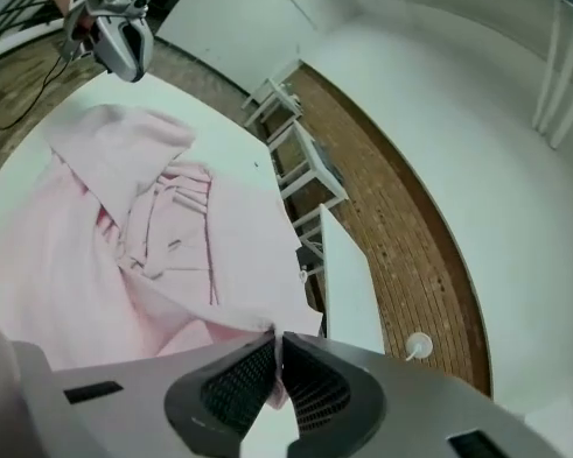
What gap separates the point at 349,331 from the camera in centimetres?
54.1

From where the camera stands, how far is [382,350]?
0.719 meters

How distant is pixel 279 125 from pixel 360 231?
2.325 metres

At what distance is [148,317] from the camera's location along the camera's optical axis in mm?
149

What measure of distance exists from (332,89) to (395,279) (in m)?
2.749

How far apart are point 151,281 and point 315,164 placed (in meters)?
1.386

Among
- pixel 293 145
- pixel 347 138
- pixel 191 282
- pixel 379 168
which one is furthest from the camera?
pixel 293 145

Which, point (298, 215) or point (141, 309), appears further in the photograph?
point (298, 215)

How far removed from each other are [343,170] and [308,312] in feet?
6.141

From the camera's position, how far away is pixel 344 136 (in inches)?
79.45

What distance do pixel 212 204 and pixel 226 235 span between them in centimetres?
6.6

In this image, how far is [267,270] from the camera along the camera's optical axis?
0.349 meters

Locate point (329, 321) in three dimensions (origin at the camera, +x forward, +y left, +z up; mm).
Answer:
(484, -133, -277)

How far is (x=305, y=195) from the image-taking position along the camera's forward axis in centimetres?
220.0

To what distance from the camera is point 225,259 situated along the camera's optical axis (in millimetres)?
278

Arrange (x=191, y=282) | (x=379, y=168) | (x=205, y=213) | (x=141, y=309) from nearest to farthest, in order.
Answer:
(x=141, y=309)
(x=191, y=282)
(x=205, y=213)
(x=379, y=168)

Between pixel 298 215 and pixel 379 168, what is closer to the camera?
pixel 379 168

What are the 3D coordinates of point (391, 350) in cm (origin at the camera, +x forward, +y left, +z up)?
(118.4, -92.0, -101.8)

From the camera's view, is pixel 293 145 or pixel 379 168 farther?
pixel 293 145

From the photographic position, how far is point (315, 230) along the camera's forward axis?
1.059m

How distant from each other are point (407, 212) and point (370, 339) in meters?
1.223

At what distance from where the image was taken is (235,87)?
3262 mm

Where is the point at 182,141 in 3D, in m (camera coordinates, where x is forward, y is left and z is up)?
(0.315, 0.209, 0.183)
